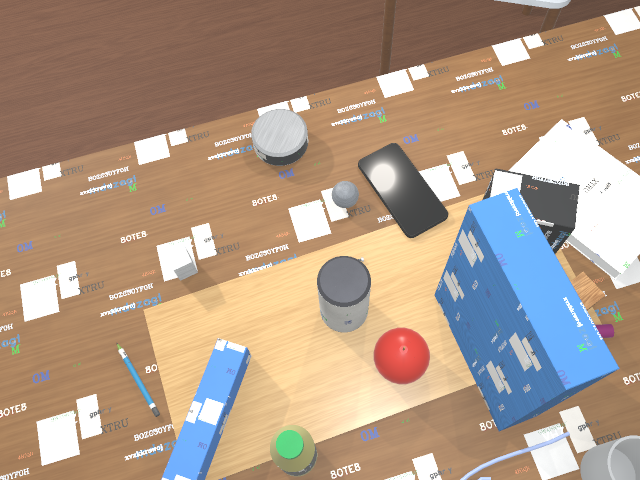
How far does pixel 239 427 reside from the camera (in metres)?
0.850

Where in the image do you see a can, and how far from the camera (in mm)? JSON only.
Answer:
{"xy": [344, 293], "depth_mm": 789}

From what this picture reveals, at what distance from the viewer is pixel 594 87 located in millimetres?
1042

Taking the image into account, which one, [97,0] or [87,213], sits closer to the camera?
[87,213]

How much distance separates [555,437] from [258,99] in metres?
1.384

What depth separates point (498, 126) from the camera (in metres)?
1.019

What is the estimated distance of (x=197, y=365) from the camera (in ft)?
2.902

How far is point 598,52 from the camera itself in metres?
1.068

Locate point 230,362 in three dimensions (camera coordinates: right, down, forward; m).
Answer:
(-0.114, 0.156, 0.838)

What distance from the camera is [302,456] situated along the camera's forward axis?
73.5 cm

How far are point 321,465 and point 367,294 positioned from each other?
22.9 cm

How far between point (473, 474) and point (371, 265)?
0.304 metres

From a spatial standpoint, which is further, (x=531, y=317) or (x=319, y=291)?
(x=319, y=291)

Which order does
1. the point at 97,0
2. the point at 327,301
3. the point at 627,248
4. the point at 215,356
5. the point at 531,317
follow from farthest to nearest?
the point at 97,0
the point at 627,248
the point at 215,356
the point at 327,301
the point at 531,317

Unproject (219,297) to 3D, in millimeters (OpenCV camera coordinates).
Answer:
(-141, 81, 922)

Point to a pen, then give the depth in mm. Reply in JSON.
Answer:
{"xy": [138, 381], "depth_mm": 873}

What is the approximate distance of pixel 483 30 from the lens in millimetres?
2018

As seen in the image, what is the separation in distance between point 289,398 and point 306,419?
0.035m

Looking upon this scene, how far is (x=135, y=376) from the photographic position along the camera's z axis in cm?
87.6
